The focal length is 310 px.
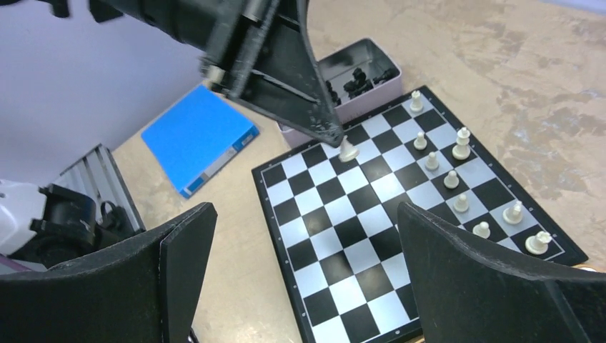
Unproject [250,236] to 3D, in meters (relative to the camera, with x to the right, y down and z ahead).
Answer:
(-0.079, 0.081, 0.422)

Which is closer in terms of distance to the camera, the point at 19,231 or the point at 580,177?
the point at 19,231

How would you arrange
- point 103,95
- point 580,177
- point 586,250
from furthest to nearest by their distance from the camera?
point 103,95 → point 580,177 → point 586,250

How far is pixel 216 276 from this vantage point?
0.41 metres

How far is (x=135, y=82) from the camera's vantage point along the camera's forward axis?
1.969 ft

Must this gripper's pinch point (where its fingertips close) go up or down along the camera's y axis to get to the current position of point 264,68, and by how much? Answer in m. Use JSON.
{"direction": "up", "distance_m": 0.086}

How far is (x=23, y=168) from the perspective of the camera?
0.58 m

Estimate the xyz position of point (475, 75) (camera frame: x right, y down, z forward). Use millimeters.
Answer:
(242, -147, 448)

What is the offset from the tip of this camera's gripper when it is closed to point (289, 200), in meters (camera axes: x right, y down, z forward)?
(-0.024, 0.016, 0.263)

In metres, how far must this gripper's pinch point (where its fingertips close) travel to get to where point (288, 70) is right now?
0.10

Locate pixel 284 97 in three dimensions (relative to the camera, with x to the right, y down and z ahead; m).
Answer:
(-0.017, -0.053, 0.208)

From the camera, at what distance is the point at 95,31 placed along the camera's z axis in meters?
0.52

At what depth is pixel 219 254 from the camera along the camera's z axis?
422 mm

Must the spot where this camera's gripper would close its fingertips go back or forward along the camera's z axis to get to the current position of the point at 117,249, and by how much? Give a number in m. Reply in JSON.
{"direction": "back", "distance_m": 0.062}

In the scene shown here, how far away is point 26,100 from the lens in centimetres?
51.6

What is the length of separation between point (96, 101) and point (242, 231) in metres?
0.41

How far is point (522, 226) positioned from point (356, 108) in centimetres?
24.5

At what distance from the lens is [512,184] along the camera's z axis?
13.28 inches

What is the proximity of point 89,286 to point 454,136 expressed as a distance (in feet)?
1.32

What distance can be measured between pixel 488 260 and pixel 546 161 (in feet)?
1.19

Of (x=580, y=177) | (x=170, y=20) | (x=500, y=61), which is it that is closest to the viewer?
(x=170, y=20)

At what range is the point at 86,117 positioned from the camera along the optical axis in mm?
587

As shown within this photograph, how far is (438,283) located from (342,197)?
0.946ft

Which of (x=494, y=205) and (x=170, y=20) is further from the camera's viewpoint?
(x=494, y=205)

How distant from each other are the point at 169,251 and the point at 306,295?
0.27 m

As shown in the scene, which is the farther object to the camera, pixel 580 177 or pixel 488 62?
pixel 488 62

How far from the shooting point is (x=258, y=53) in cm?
19.7
